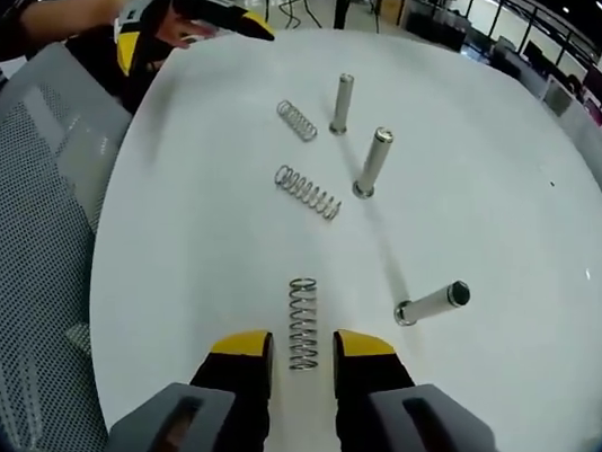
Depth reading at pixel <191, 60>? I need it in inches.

12.1 inches.

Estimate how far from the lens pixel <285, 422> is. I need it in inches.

3.9 inches.

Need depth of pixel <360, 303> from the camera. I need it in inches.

5.3 inches.

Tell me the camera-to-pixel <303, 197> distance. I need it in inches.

6.7 inches.

